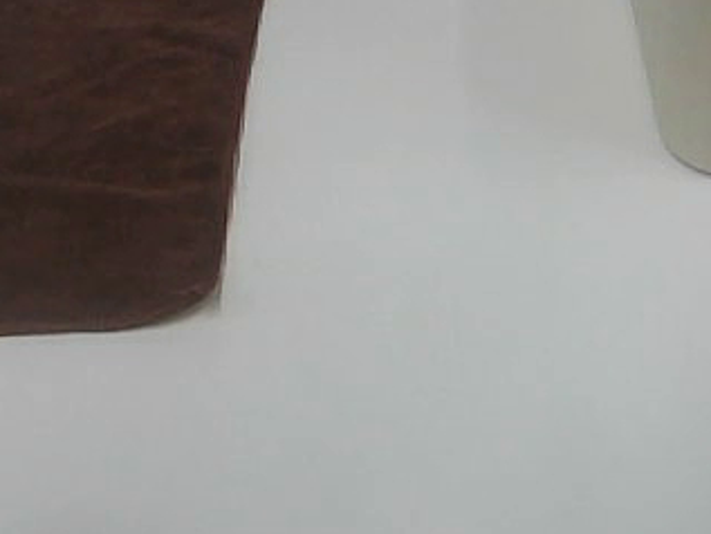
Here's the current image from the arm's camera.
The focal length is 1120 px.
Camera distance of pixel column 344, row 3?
57.2 cm.
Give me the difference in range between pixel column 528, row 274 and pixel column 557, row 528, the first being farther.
7.5 cm.
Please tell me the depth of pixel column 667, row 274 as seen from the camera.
44.8 cm.
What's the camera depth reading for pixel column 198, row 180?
49.4 cm.
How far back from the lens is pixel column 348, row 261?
46.2 cm.
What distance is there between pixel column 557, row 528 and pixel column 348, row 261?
14.4 cm.
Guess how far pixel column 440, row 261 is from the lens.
46.0 cm.
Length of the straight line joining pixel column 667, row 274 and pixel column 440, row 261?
9.2 cm.
